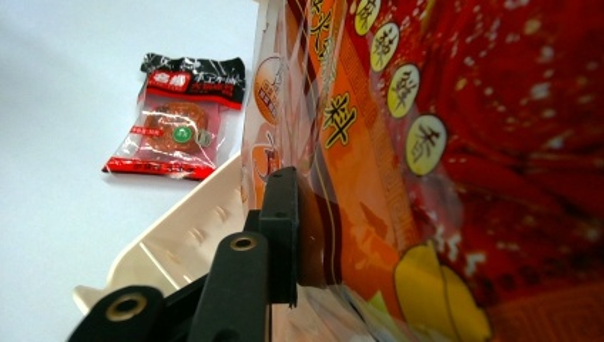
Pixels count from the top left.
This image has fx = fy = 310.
Question: Roughly how far is the spot at pixel [326, 181] from the spot at pixel [228, 277] in the actual scene? In centimeters, please.
Answer: Approx. 3.3 cm

Question: What is the depth value of the spot at pixel [67, 154]? In centimeters, please.
Answer: Approx. 29.8 cm

Question: Is it more than 37 cm from the camera to the spot at pixel [116, 158]? (yes/no)
Answer: No

Question: how far is the spot at pixel [353, 277] from the spot at pixel [304, 93] in real life
In centimeters, please.
Answer: Approx. 6.3 cm

Question: the spot at pixel [228, 277] or the spot at pixel [304, 93] nearer to camera
Answer: The spot at pixel [228, 277]

Question: Compute the depth of the spot at pixel [353, 277] in camera coordinates. In centimeters, please.
Answer: Approx. 6.7 cm

Question: What's the camera depth reading for the spot at pixel [383, 49]? In centimeters, please.
Answer: Approx. 6.4 cm

Question: The spot at pixel [383, 49] to the spot at pixel [67, 154], how far? In centimeters, please.
Answer: Approx. 33.8 cm

